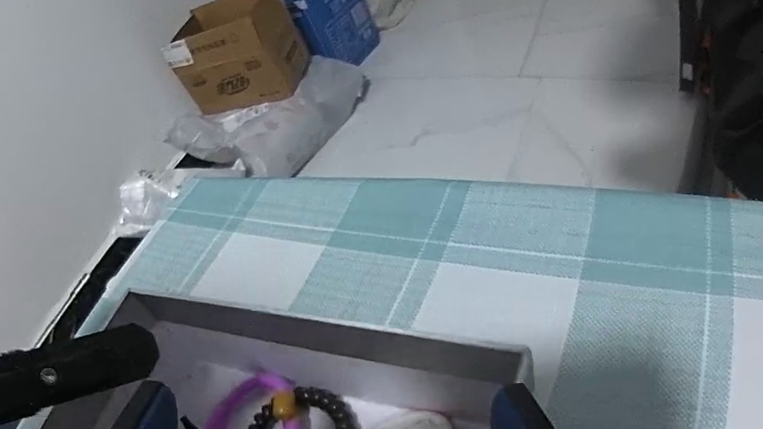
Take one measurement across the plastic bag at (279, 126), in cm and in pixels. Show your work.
Actual span ~ 41.0 cm
Opposite edges: (205, 160), (362, 90)
Apparent span = sqrt((362 - 205)**2 + (160 - 90)**2) = 172 px
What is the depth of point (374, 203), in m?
0.29
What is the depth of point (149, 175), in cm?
105.4
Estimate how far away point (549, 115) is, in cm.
92.8
